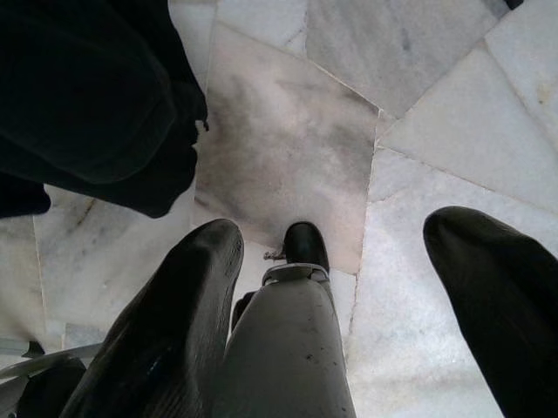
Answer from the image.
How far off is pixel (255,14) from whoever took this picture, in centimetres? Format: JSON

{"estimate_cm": 63.7}

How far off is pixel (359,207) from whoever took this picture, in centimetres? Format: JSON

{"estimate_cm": 61.9}

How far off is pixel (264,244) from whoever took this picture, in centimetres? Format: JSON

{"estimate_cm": 64.1}

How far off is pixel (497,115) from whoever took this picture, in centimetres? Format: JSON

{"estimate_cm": 59.7}

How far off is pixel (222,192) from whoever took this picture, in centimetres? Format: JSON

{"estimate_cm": 64.4}

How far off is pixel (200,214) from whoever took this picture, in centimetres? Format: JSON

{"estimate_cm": 64.9}

